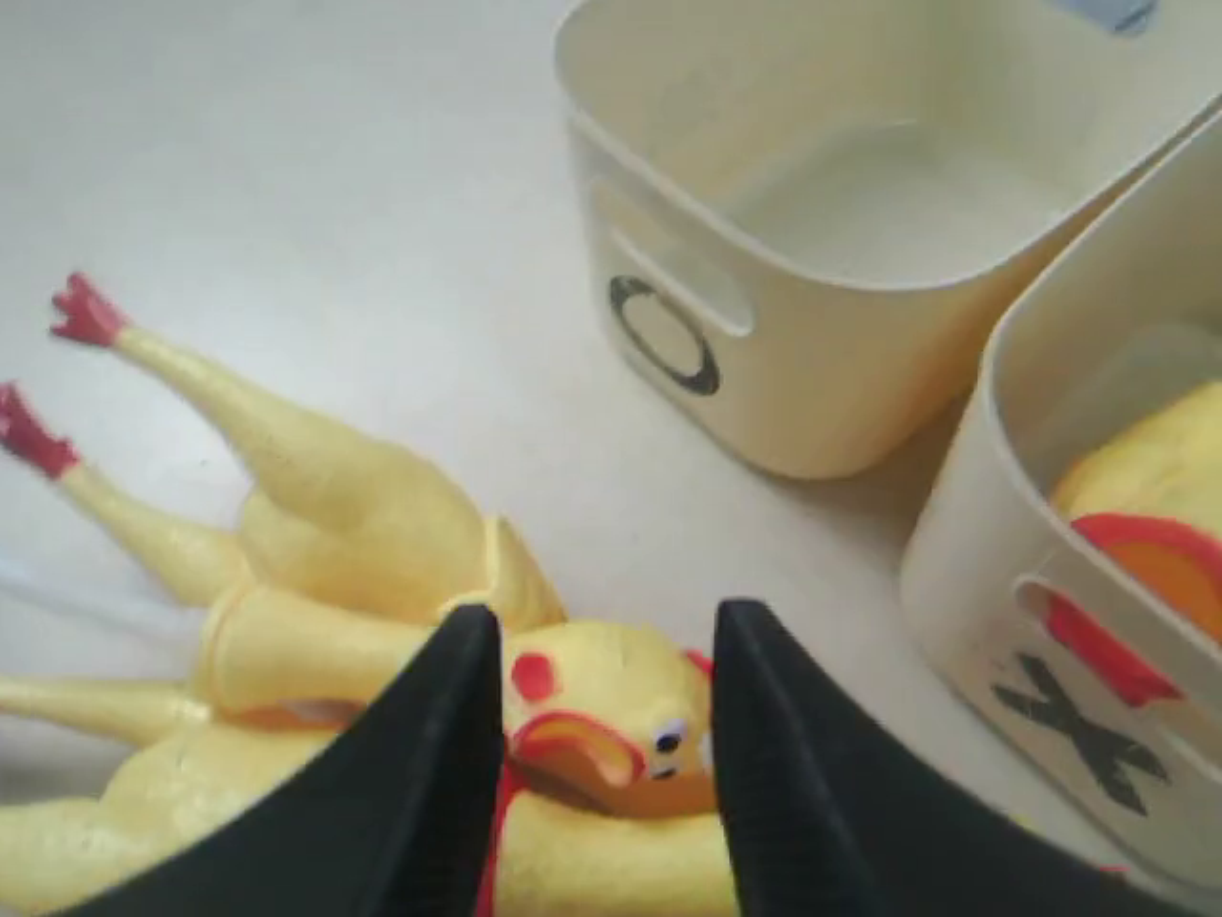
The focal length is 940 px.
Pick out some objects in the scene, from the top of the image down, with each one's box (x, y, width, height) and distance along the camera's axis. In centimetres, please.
beige plastic bin: [558, 0, 664, 478], 46.8 cm
beige plastic bin: [901, 117, 321, 773], 38.5 cm
yellow rubber chicken: [0, 275, 565, 355], 30.0 cm
yellow rubber chicken: [1048, 382, 174, 325], 24.3 cm
yellow rubber chicken: [195, 585, 515, 214], 25.9 cm
yellow rubber chicken: [0, 594, 737, 323], 26.6 cm

